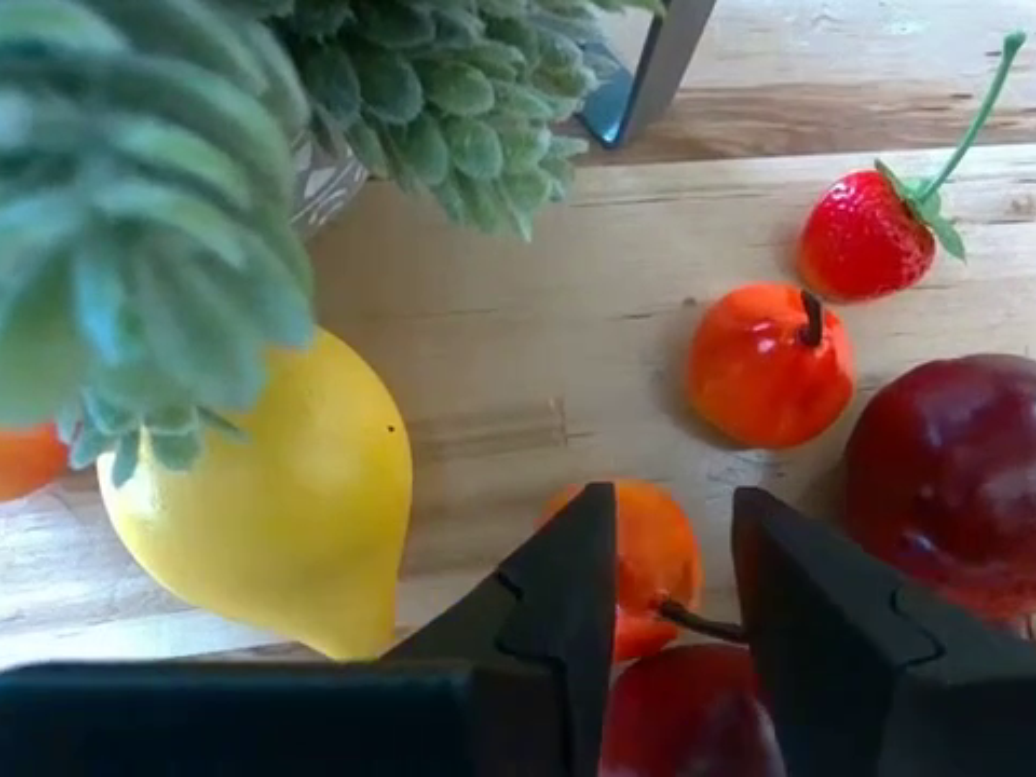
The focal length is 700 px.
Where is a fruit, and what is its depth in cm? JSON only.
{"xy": [264, 532], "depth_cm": 10.3}
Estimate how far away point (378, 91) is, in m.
0.066
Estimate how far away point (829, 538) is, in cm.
8.2
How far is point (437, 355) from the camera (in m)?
0.144
